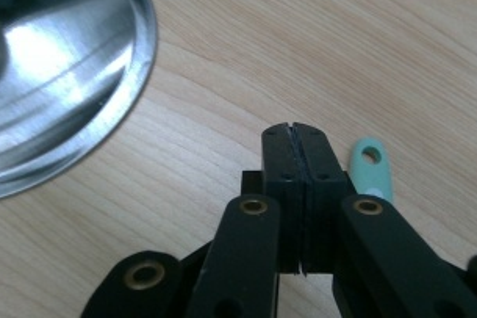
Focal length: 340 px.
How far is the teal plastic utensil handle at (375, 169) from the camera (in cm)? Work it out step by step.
Physical size ≈ 1.7 cm
Endpoints: (349, 169), (390, 169)
Size in the image = 390 - 349 = 41 px
Depth = focal length × physical size / size in the image = 340 × 1.7 / 41 = 14.1 cm
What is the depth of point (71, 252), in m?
0.124
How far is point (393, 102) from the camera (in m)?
0.155
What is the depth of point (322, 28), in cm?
16.9
